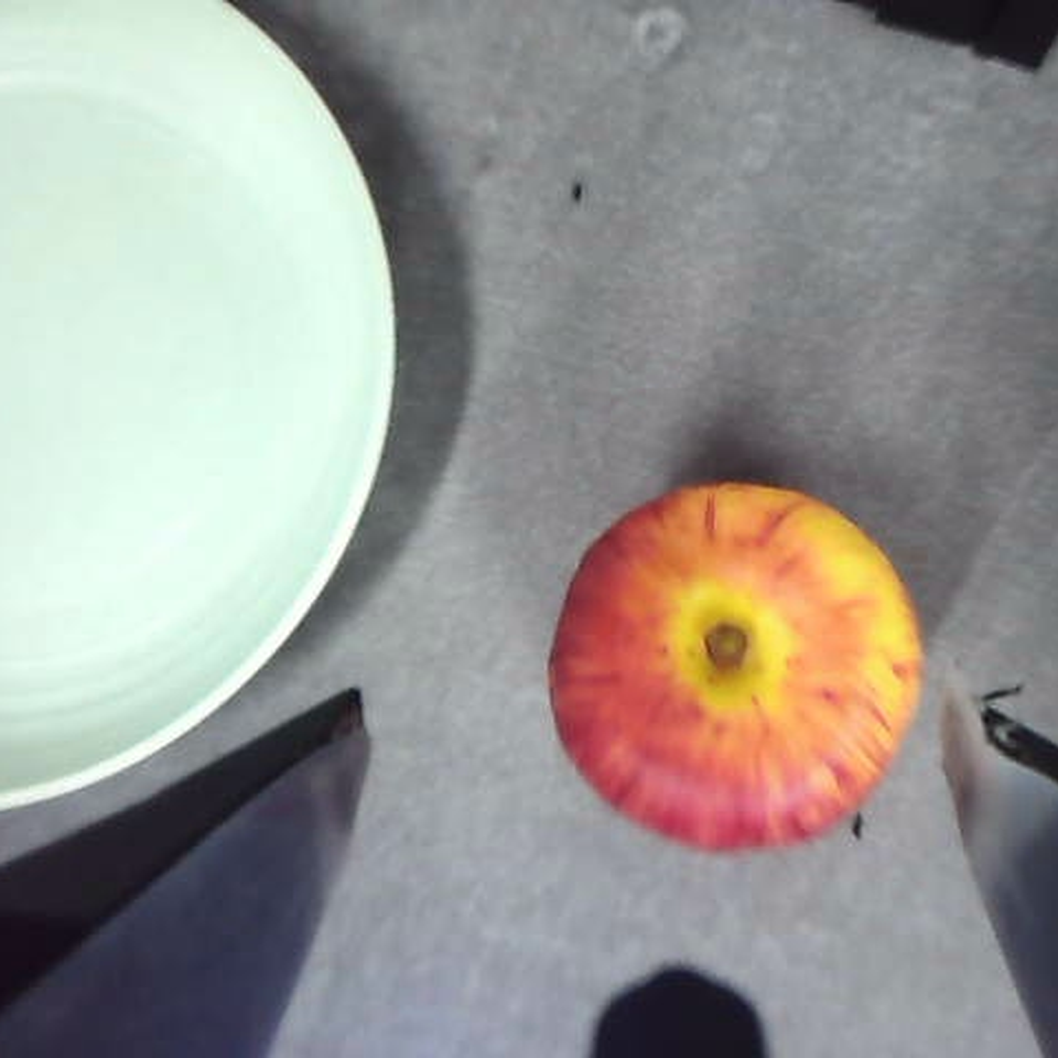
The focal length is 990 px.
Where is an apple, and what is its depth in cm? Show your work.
Position in the image: (737, 662)
Endpoints: (571, 582), (898, 746)
Size in pixels = √((898 - 571)² + (746 - 582)²) = 366 px
Actual size ≈ 6.5 cm
Distance from the camera = focal length × actual size / size in pixels = 990 × 6.5 / 366 = 17.6 cm
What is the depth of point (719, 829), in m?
0.171
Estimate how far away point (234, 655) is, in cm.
21.9
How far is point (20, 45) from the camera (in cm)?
24.8
